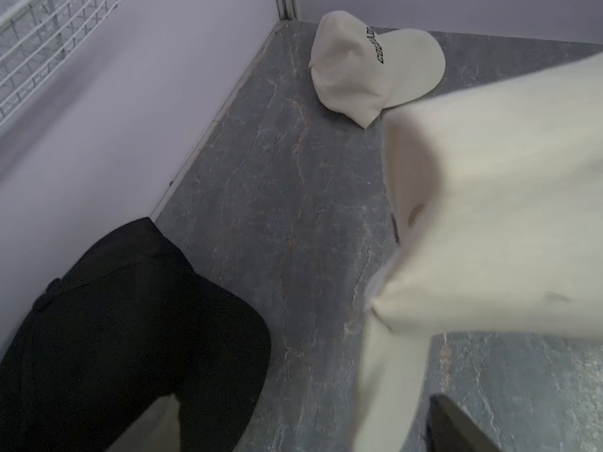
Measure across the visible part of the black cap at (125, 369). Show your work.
Real span ≈ 21.1 cm
Endpoints: (26, 315), (242, 433)
Span in pixels = √((242 − 26)² + (433 − 315)²) = 246 px
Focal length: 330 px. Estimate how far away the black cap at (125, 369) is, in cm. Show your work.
Depth = focal length × real span / span in pixels = 330 × 21.1 / 246 = 28.3 cm
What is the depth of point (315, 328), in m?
0.368
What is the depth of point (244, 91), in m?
0.589
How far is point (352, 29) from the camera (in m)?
0.514
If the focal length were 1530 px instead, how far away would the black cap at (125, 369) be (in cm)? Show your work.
Depth = focal length × real span / span in pixels = 1530 × 21.1 / 246 = 131.2 cm
